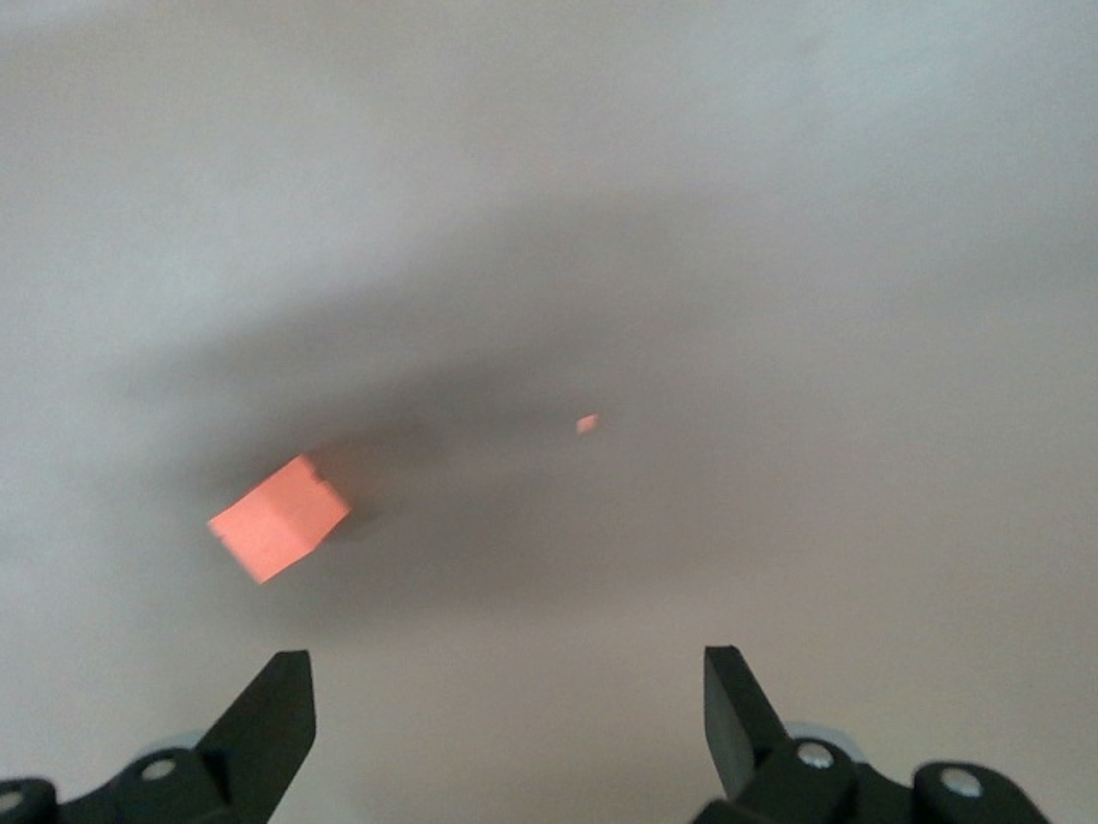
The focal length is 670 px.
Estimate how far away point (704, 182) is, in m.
0.404
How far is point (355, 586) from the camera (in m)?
0.572
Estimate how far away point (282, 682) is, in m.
0.132
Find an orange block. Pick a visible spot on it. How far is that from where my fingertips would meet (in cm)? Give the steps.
Where the fingertips would meet: pixel (509, 656), depth: about 16.4 cm
Orange block: pixel (280, 522), depth: about 47.3 cm
Forward = object depth - fingertip depth = 47.3 - 16.4 = 30.9 cm
Right of the fingertips: about -18.4 cm
Down from the fingertips: about 1.7 cm
Straight-line distance = sqrt(forward^2 + right^2 + down^2) = sqrt(30.9^2 + (-18.4)^2 + 1.7^2) = 36.0 cm
